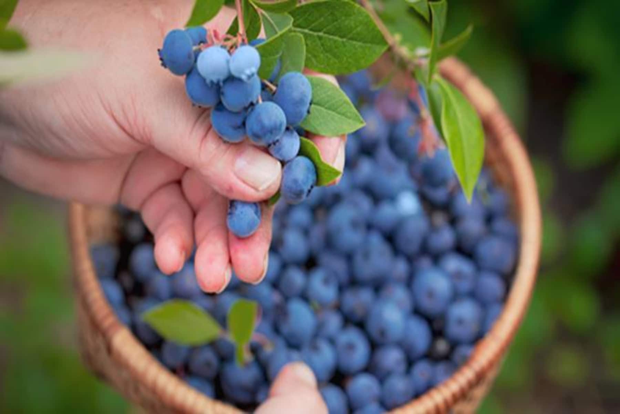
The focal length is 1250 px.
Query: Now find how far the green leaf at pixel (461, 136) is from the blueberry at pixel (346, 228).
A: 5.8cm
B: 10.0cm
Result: B
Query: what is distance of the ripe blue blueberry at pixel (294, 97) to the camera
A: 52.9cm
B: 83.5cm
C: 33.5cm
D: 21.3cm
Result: C
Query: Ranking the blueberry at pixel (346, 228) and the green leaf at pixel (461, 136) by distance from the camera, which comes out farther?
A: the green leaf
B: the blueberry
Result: B
